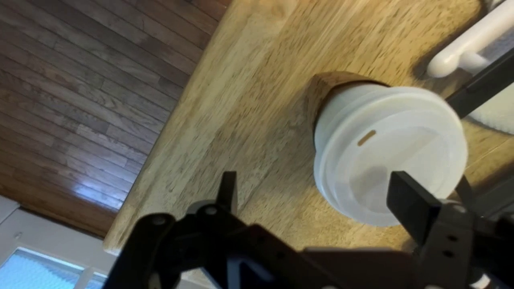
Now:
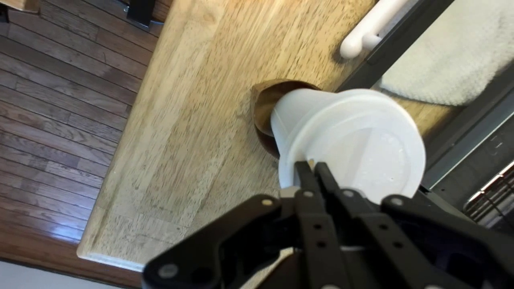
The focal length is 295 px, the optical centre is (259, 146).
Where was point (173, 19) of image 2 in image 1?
[235, 9]
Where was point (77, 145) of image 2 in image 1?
[108, 111]
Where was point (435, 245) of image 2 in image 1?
on the gripper
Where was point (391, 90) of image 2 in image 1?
[478, 118]
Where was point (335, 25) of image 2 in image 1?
[424, 34]
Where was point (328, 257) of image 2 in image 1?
on the gripper
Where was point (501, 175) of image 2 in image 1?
out of view
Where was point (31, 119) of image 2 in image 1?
[67, 81]
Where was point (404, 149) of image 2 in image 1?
moved
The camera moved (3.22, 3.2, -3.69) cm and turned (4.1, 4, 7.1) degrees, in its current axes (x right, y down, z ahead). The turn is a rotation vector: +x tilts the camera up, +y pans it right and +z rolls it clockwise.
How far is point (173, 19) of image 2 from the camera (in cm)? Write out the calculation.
In image 1: (235, 9)
Lens distortion: small
Corrected for the turn = (235, 9) rotated by (-4.1, -4, -7.1) degrees = (200, 38)
Parallax in x = 200 - 173 = 27 px
Pixels from centre = 200 - 259 = -59 px
Depth = (focal length · move right - pixels from centre · move ahead) / parallax = (295 · 3.22 - (-59) · (-3.69)) / 27 = (949.9 - 217.71) / 27 = 732.19 / 27 = 27.1 cm
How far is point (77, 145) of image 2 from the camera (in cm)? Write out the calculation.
In image 1: (108, 111)
Lens distortion: small
Corrected for the turn = (108, 111) rotated by (-4.1, -4, -7.1) degrees = (80, 152)
Parallax in y = 152 - 145 = 7 px, too small to triangulate
Depth by eye ≈ 125.9 cm
